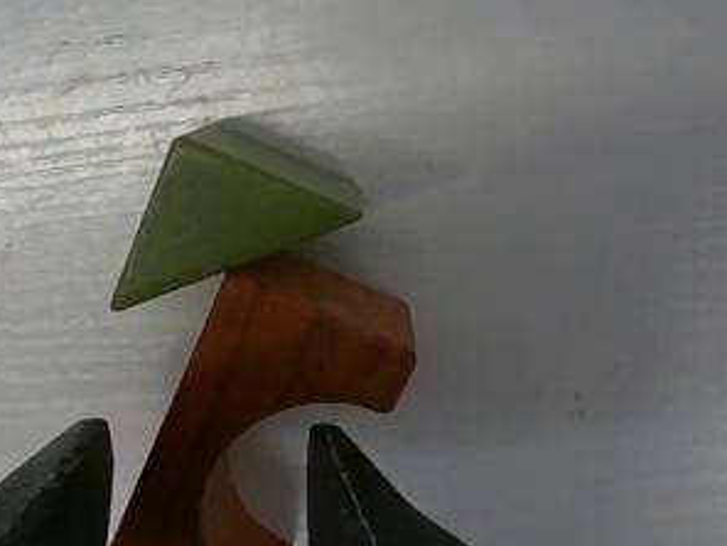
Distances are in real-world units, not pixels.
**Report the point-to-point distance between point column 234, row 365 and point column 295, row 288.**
Roughly 1.5 centimetres

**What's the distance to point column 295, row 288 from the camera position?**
Roughly 14.4 centimetres

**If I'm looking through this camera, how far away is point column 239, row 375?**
Roughly 14.0 centimetres

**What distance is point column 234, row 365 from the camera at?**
Roughly 14.0 centimetres

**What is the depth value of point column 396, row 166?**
Roughly 16.2 centimetres

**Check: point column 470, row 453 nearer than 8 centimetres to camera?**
No

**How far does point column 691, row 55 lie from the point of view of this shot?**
Roughly 15.9 centimetres

